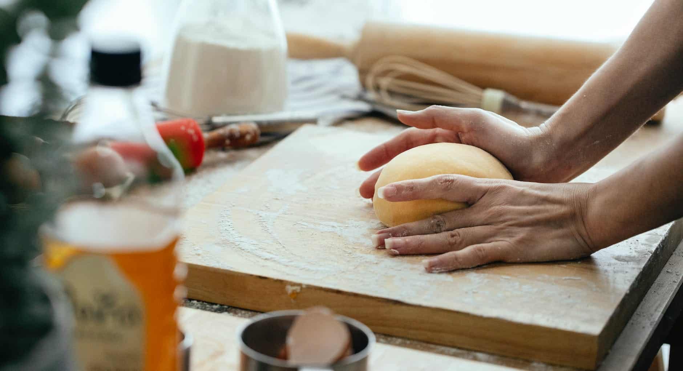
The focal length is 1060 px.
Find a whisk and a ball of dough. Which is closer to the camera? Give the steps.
Whisk: at (443, 91), depth ≈ 123.4 cm
Ball of dough: at (431, 167), depth ≈ 84.8 cm
Compare the depths: 84.8 < 123.4
Closer to the camera: ball of dough
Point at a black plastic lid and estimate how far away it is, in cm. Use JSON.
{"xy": [115, 63], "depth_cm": 52.9}
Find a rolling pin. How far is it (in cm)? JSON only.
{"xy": [472, 57], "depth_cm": 123.7}
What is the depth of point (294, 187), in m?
0.938
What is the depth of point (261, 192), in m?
0.919
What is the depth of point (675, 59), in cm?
82.6
